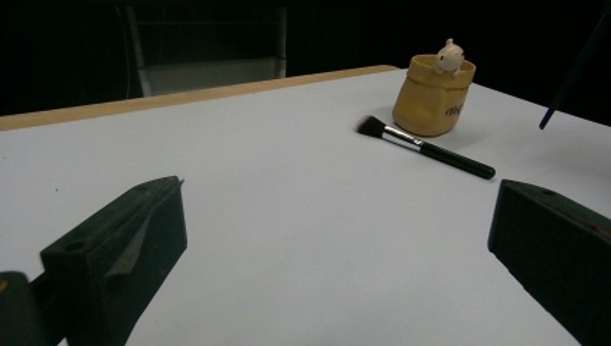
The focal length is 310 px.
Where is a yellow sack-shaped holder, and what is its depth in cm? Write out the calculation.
Location: (431, 97)
Edges: (404, 84), (462, 105)
Span in pixels = sqrt((462 - 404)^2 + (105 - 84)^2) = 62 px
Real span ≈ 7.0 cm
Distance from the camera = focal length * real span / span in pixels = 310 * 7.0 / 62 = 35.0 cm
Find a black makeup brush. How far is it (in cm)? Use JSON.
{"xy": [372, 127], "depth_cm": 35.8}
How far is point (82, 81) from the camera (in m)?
1.44
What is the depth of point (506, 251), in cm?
8.4
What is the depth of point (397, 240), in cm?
22.9
